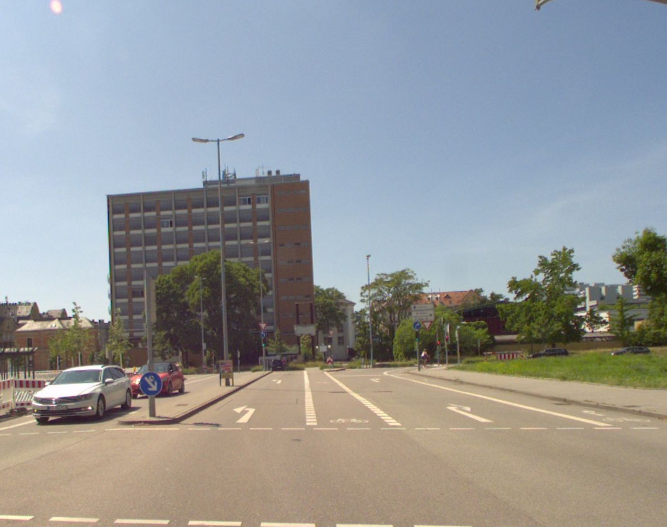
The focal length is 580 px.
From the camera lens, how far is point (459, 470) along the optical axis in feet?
25.6

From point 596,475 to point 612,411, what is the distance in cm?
906

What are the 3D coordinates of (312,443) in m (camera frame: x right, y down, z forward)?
(-0.41, 3.12, 9.97)

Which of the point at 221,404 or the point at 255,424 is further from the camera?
the point at 221,404

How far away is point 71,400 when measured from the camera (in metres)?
14.0

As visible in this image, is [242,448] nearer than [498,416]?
Yes

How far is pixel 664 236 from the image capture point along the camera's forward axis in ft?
160

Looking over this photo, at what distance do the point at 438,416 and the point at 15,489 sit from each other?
34.6ft

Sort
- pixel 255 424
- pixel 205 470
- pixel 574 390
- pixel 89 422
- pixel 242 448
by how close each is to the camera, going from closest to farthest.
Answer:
pixel 205 470 → pixel 242 448 → pixel 255 424 → pixel 89 422 → pixel 574 390

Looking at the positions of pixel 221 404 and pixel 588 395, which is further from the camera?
pixel 588 395

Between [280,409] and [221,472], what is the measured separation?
896 centimetres

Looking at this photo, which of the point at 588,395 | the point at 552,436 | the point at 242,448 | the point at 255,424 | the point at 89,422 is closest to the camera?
the point at 242,448

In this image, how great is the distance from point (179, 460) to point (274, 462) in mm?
1461

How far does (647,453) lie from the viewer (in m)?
9.34

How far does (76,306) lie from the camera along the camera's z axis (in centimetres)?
3832

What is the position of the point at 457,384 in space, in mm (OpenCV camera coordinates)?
(5783, 5934, 29516)

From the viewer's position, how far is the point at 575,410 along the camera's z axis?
16.2 m

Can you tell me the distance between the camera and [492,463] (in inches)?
331

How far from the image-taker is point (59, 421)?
1424 centimetres

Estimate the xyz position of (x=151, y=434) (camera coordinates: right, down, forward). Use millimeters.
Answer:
(-3713, 3399, 11002)

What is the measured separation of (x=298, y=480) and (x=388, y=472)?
51.8 inches

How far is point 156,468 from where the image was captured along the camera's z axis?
7.58 metres

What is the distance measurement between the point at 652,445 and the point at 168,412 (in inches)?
399
